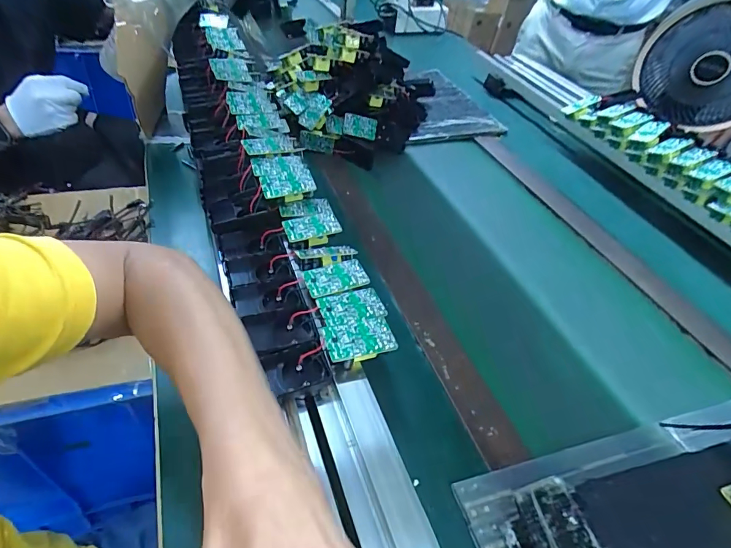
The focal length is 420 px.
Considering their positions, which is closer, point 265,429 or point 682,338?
point 265,429

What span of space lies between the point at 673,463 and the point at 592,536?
120 millimetres

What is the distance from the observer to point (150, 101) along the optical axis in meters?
0.917

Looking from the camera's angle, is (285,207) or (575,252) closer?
(285,207)

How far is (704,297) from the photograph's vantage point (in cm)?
64.1

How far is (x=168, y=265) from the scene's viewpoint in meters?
0.295

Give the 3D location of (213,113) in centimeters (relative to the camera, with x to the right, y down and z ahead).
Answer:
(-24.1, -25.4, 64.1)

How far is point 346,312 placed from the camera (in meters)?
0.406

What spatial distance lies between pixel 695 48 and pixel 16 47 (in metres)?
1.324

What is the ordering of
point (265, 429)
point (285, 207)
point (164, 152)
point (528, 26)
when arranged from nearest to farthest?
point (265, 429)
point (285, 207)
point (164, 152)
point (528, 26)

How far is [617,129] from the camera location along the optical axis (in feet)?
2.666

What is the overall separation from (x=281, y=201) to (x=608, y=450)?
0.430 m

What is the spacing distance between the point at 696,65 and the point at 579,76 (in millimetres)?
476

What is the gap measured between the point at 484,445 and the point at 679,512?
151mm

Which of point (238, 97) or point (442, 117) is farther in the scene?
point (442, 117)

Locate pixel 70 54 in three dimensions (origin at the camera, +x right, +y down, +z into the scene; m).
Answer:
(-0.765, -0.570, 1.010)

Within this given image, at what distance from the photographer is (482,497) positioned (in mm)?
384

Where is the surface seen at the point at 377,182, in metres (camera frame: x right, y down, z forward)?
(0.017, -0.160, 0.746)

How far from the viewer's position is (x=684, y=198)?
0.722m

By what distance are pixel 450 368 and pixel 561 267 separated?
344mm

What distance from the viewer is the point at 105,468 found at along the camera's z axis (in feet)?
1.755

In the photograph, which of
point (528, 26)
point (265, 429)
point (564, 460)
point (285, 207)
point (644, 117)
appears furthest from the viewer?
point (528, 26)

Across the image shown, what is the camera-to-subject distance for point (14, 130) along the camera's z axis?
0.641 m
